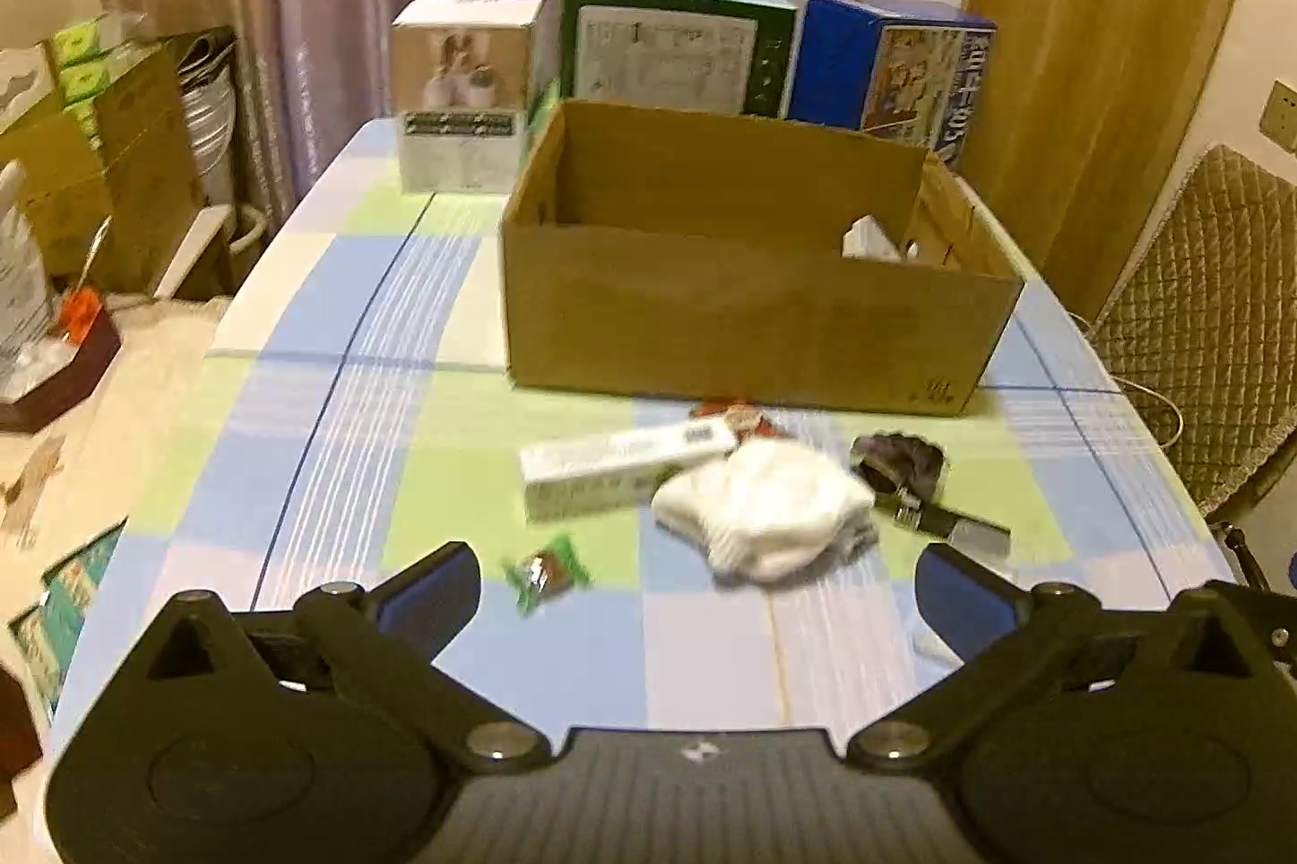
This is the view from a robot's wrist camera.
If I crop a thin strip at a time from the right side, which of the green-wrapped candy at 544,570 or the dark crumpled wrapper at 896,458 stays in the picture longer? The green-wrapped candy.
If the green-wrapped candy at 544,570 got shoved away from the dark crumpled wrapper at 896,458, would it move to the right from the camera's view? No.
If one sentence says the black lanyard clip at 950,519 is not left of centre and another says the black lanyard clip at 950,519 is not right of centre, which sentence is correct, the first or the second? The first.
